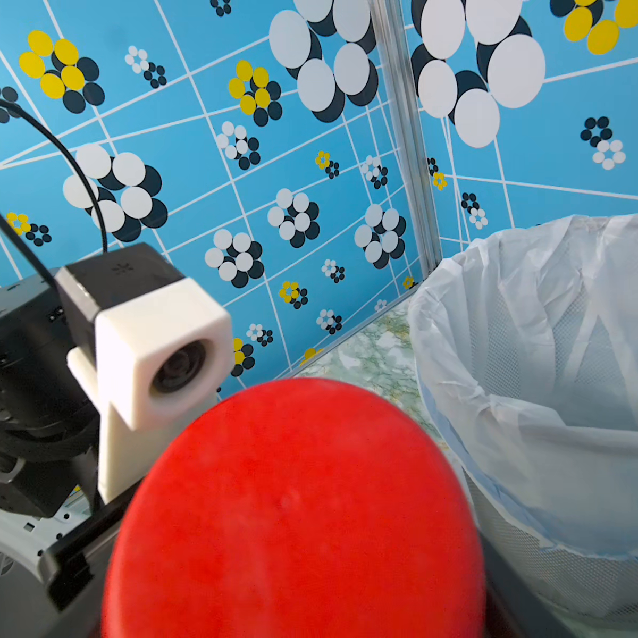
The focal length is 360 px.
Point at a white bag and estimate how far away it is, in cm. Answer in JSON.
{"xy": [597, 333], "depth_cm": 35.0}
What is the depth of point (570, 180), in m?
0.527
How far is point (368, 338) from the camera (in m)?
0.738
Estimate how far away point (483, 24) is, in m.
0.525
